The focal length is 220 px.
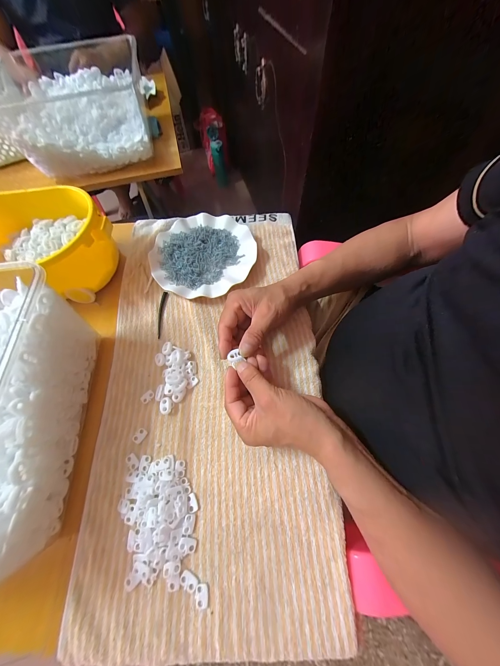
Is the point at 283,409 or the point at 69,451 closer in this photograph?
the point at 283,409

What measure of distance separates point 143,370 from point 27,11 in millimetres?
1243

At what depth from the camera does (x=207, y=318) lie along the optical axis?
358 millimetres

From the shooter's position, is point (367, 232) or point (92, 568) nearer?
point (92, 568)

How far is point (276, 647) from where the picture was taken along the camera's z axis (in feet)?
0.693

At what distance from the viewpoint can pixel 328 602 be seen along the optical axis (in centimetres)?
22.2

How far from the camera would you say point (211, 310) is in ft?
1.200

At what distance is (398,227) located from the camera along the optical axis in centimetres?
34.2

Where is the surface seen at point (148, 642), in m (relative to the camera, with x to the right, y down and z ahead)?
(-0.099, 0.302, 0.217)

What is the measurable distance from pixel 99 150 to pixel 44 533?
0.682 metres

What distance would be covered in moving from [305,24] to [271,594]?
3.175ft

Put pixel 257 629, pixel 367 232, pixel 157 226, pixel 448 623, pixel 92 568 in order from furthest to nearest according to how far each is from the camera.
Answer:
pixel 157 226, pixel 367 232, pixel 92 568, pixel 257 629, pixel 448 623

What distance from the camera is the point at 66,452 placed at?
261 millimetres

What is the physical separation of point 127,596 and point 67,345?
0.921 ft

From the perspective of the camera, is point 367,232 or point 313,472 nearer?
point 313,472

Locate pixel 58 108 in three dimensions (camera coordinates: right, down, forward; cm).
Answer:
(-43.0, -50.5, 50.1)

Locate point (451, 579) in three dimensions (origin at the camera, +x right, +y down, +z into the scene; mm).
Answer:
(165, 202, 182)

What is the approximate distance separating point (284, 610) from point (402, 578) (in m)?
0.120

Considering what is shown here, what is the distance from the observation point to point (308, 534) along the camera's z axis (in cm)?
24.6

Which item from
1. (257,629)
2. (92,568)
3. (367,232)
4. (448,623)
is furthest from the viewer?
(367,232)

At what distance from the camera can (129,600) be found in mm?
228

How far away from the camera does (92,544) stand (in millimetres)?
251

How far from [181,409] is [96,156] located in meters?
0.600
